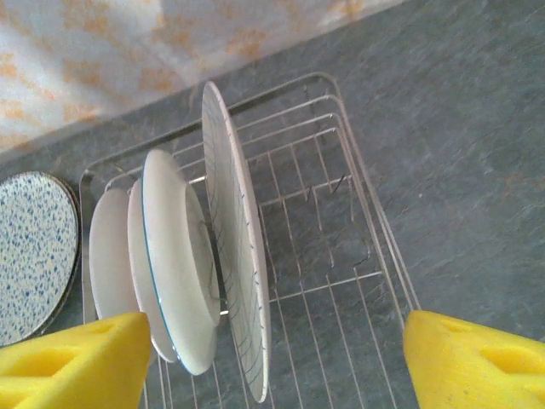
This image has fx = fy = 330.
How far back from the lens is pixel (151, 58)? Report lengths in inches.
17.4
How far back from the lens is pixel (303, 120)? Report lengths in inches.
17.0
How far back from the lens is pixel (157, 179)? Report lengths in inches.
9.8
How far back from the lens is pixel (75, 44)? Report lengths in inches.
15.7
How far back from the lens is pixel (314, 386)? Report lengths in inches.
14.0
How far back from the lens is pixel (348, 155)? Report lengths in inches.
15.7
